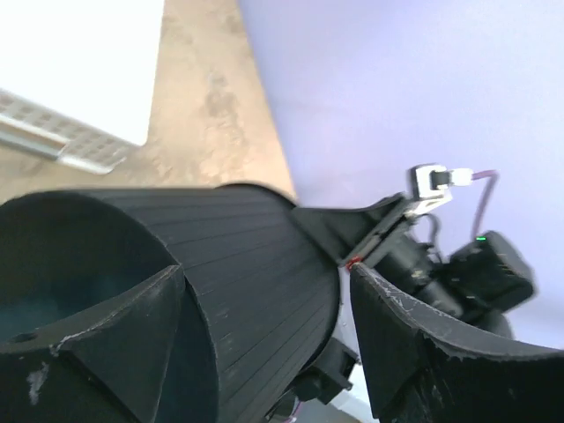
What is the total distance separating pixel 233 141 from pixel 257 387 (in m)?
0.486

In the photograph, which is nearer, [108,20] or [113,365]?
[113,365]

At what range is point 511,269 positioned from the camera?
0.311 meters

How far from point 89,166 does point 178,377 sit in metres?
0.317

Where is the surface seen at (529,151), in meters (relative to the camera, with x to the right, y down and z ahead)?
(0.397, -0.104, 0.554)

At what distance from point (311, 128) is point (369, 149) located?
133mm

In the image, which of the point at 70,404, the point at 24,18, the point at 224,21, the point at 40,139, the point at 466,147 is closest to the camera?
the point at 70,404

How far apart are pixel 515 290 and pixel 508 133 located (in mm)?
352

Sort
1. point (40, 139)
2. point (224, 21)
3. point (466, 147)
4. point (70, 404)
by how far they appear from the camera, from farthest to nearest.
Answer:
point (224, 21), point (466, 147), point (40, 139), point (70, 404)

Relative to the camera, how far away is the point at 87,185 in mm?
391

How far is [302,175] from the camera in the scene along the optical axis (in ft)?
2.539

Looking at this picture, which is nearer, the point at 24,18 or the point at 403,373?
the point at 403,373

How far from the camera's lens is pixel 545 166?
1.806ft

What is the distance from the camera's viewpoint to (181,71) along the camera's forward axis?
53.3 centimetres

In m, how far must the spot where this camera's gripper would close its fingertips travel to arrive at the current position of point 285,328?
0.096

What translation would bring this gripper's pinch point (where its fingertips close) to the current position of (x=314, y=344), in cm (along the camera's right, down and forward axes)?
(3.1, 8.2, 13.4)

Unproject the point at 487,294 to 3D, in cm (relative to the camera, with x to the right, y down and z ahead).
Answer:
(19.5, 7.8, 33.0)

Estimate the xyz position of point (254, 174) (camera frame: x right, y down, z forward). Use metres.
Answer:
(-0.060, -0.076, 0.643)

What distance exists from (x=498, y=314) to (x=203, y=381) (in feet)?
1.022

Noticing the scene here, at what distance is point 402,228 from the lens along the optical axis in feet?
1.170

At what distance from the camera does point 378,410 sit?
0.108m

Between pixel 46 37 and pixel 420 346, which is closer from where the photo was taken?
pixel 420 346

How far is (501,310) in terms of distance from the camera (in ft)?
1.099

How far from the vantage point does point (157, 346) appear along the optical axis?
113 millimetres

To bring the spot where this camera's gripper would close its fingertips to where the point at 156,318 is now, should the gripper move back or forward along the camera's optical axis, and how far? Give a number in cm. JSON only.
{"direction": "back", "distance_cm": 3.6}

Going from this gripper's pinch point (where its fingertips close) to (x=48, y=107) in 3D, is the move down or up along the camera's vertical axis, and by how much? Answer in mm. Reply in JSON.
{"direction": "up", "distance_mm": 117}

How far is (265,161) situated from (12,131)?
1.384 feet
